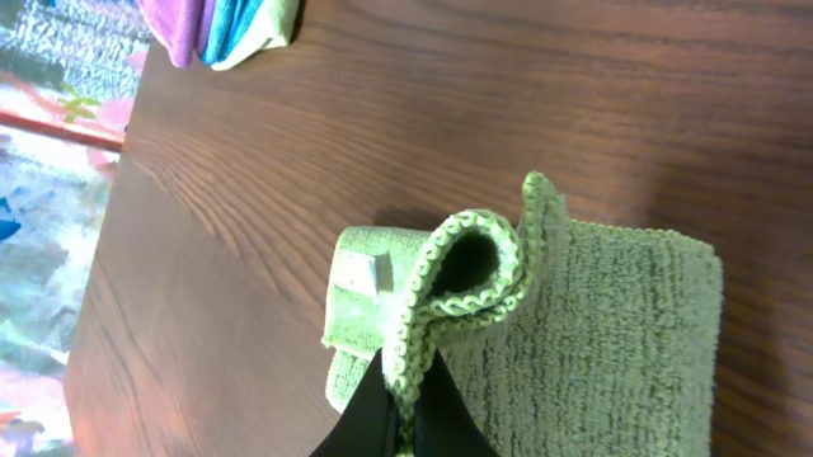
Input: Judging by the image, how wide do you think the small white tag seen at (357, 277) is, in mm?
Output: 20 mm, roughly.
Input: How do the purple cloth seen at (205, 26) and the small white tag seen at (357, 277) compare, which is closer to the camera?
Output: It's the small white tag.
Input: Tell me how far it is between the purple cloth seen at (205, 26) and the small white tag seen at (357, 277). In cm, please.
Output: About 30.3 cm apart.
